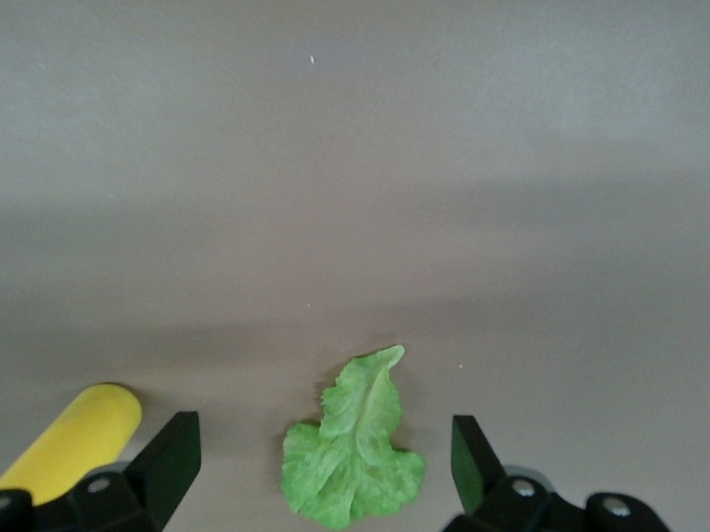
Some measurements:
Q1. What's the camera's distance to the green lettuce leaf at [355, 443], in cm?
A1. 33.8 centimetres, roughly.

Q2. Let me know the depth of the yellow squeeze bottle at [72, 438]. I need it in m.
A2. 0.264 metres from the camera.

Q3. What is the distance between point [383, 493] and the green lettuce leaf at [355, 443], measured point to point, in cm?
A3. approx 6.0 centimetres

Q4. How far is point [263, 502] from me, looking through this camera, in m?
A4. The camera is 0.361 metres from point [263, 502].

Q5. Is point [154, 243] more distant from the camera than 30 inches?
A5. no

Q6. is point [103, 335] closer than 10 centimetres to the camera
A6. no

